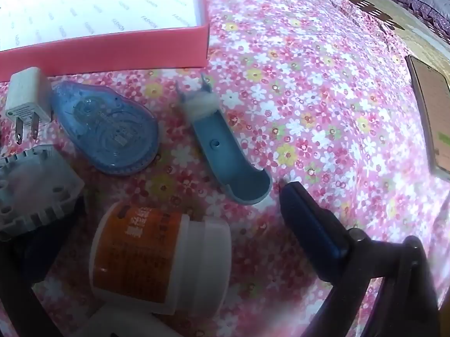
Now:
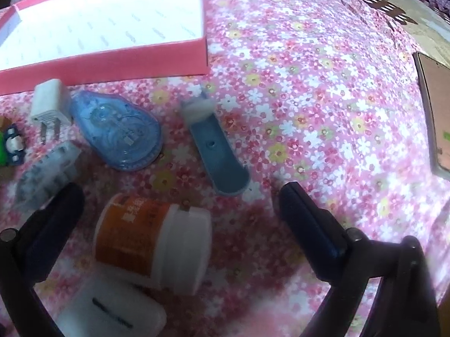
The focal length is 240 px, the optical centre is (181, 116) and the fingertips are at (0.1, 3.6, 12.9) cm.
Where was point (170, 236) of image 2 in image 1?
[186, 252]
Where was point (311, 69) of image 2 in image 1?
[313, 66]
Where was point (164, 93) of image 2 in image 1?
[158, 86]
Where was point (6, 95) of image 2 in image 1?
out of view
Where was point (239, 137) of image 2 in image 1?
[245, 137]
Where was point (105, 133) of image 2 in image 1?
[92, 131]
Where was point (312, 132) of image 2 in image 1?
[320, 131]
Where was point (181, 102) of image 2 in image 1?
[181, 95]
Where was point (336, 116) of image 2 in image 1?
[342, 115]
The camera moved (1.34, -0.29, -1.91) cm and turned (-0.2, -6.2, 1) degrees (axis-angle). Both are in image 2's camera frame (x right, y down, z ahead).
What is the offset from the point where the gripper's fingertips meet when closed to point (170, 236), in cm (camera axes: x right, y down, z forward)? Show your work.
Same point in image 1: (186, 252)
Lens distortion: significant, but it mostly cancels in the depth
With the camera's turn undone = (186, 252) rotated by (0.2, 6.2, -1) degrees = (214, 252)
Parallax in x = 214 - 170 = 44 px
Pixels from centre = 214 - 181 = 33 px
Depth = (focal length × move right - pixels from centre × move ahead) / parallax = (240 × 1.34 - 33 × (-1.91)) / 44 = (321.6 - (-63.03)) / 44 = 384.63 / 44 = 8.7 cm
Right of the camera ≈ -0.5 cm
Down from the camera ≈ 4.8 cm
Offset = (right, down, depth) - fingertips = (-0.5, 4.8, 8.7) - (0.1, 3.6, 12.9) = (-0.6, 1.2, -4.2) cm
If I closed now, would that point be between the fingertips? maybe
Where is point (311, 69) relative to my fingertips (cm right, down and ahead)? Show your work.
Same point in image 1: (313, 66)
Lens distortion: significant, but it mostly cancels in the depth
With the camera's turn undone = (313, 66) rotated by (0.2, 6.2, -1) degrees = (348, 59)
Parallax in x = 348 - 311 = 37 px
Pixels from centre = 348 - 181 = 167 px
Depth = (focal length × move right - pixels from centre × move ahead) / parallax = (240 × 1.34 - 167 × (-1.91)) / 37 = (321.6 - (-318.97)) / 37 = 640.57 / 37 = 17.3 cm
Right of the camera ≈ 10.6 cm
Down from the camera ≈ -3.8 cm
Offset = (right, down, depth) - fingertips = (10.6, -3.8, 17.3) - (0.1, 3.6, 12.9) = (10.5, -7.4, 4.4) cm
If I closed now, would that point be between the fingertips? no
